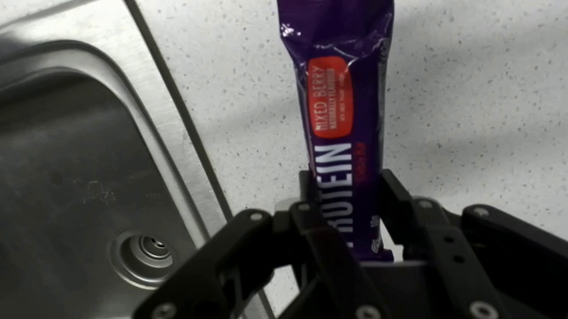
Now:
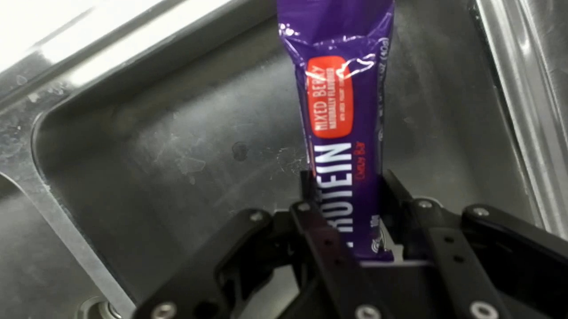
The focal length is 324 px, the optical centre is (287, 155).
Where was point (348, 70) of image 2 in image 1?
moved
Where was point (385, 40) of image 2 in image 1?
moved
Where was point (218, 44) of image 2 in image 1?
[20, 96]
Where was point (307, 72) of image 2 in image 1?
moved
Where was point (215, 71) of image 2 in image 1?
[28, 112]
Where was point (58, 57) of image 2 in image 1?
out of view
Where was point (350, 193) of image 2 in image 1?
moved
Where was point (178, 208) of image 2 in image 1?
[6, 214]
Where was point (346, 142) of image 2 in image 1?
moved
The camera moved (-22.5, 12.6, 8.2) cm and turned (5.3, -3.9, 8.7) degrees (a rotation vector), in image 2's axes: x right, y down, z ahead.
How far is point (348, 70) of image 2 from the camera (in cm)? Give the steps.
Match in image 1: it moved, so can't triangulate
Depth by eye: about 13.0 cm
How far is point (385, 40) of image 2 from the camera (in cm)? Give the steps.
Match in image 1: it moved, so can't triangulate
Depth by eye: about 12.7 cm
